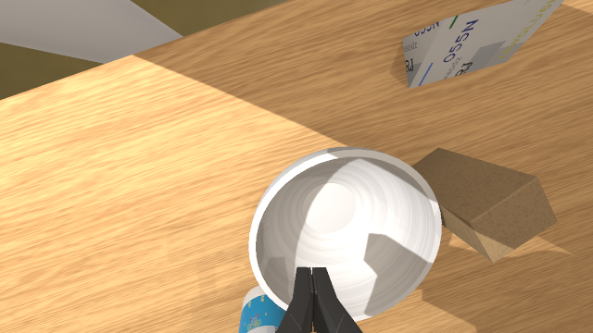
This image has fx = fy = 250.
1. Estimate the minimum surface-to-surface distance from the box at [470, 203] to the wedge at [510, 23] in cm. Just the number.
6.0
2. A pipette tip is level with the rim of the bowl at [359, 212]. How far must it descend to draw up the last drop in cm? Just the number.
6.1
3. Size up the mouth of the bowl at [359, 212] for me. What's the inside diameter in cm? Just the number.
13.1
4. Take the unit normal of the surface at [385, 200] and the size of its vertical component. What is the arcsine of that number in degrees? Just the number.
45
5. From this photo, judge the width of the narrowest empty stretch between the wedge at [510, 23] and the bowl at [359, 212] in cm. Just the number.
7.3
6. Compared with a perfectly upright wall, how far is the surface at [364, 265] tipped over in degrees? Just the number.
37
